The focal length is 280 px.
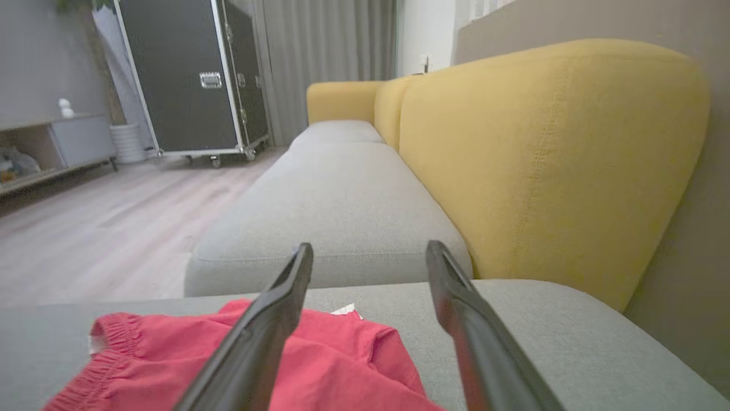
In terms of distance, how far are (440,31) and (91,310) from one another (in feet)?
6.440

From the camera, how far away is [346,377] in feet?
0.656

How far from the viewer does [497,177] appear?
0.501 metres

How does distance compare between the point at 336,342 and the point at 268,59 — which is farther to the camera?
the point at 268,59

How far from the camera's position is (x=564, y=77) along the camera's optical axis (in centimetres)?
39.0

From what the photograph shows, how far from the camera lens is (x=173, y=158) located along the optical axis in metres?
2.757

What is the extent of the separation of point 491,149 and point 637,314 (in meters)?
0.445

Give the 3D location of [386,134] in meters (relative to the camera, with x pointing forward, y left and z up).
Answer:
(1.657, -0.124, 0.553)

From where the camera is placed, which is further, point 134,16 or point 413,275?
point 134,16

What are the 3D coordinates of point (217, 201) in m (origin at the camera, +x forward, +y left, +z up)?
(1.692, 0.894, 0.164)

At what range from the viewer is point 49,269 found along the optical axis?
1069 mm

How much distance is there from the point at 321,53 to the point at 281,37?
444 millimetres

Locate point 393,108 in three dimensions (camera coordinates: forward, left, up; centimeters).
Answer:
(148.3, -14.8, 63.4)

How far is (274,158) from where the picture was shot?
2.689 metres

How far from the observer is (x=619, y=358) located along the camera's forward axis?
0.278 m

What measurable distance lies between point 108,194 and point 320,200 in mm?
2045

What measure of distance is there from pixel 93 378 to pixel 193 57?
2523mm

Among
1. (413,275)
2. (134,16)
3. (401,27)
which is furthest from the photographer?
(401,27)

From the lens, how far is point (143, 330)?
0.241 m

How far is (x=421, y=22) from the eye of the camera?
79.07 inches

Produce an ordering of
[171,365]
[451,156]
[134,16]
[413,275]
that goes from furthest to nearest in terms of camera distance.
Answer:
[134,16], [451,156], [413,275], [171,365]

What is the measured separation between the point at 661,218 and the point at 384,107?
156.1 centimetres

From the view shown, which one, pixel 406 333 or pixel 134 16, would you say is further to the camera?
pixel 134 16
